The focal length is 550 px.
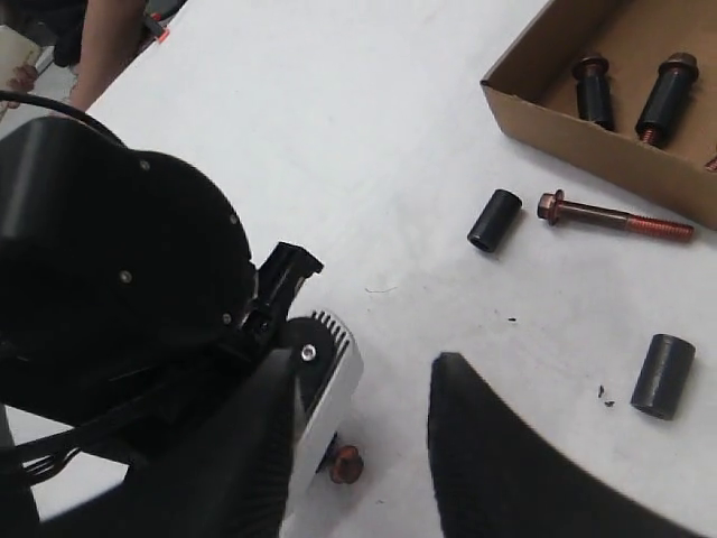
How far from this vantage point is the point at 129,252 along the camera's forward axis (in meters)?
0.145

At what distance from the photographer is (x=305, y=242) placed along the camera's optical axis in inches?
15.22

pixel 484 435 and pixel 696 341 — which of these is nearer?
pixel 484 435

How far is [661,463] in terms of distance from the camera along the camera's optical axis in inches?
9.25

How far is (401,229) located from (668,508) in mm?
199

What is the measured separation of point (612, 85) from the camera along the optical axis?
0.322 m

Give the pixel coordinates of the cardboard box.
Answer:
[560,112]

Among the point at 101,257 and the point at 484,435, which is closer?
the point at 484,435

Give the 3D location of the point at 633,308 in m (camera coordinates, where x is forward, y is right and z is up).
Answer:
(0.266, 0.131, -0.031)

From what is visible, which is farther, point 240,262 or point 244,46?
point 244,46

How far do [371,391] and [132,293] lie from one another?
19.3 centimetres

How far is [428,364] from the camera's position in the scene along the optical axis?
30.3 centimetres

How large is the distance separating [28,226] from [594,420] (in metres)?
0.238

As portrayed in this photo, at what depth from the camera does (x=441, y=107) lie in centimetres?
38.1

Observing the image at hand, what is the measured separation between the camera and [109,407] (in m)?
0.191

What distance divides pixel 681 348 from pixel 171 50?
0.562m

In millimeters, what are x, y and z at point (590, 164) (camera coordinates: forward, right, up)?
(295, 123, 43)

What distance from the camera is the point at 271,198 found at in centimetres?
42.3
